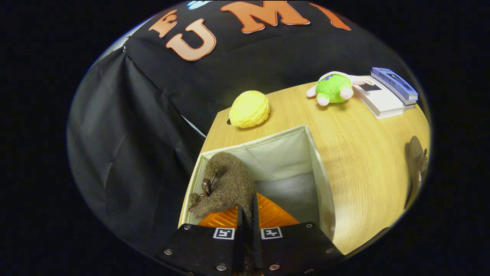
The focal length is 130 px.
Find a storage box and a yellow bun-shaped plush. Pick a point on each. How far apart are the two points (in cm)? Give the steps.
Storage box: at (281, 159), depth: about 20.4 cm
Yellow bun-shaped plush: at (249, 111), depth: about 40.8 cm
Gap in the image plane: about 16.0 cm
Depth gap = 40.8 - 20.4 = 20.4 cm
Total distance = sqrt(gap in the image plane^2 + depth gap^2) = sqrt(16.0^2 + 20.4^2) = 25.9 cm
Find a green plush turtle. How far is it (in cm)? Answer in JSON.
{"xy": [332, 90], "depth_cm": 28.2}
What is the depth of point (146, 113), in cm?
59.6
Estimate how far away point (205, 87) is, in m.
0.700
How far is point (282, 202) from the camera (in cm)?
23.0
